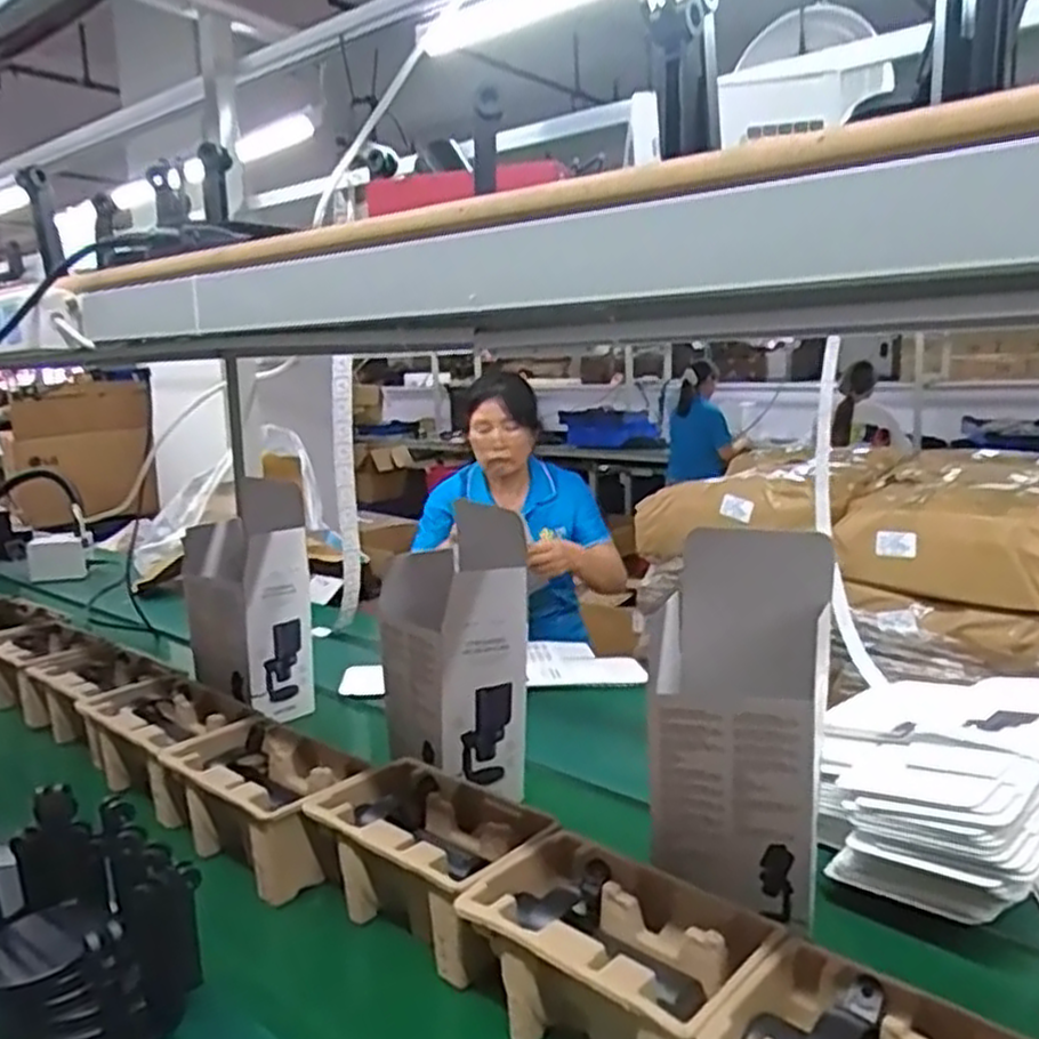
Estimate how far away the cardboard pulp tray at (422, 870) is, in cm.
83.0
